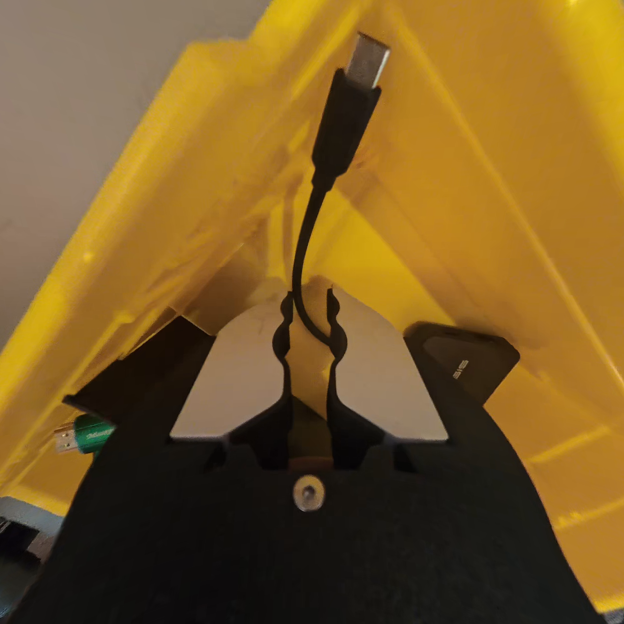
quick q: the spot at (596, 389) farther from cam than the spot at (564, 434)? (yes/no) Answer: no
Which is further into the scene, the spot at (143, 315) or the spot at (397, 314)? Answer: spot at (397, 314)
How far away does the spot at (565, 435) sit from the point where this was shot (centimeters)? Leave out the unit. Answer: 14.0
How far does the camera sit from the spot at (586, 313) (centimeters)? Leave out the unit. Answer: 8.3
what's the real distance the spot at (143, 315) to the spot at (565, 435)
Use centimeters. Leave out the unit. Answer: 20.9
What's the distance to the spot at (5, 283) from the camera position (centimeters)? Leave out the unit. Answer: 15.5
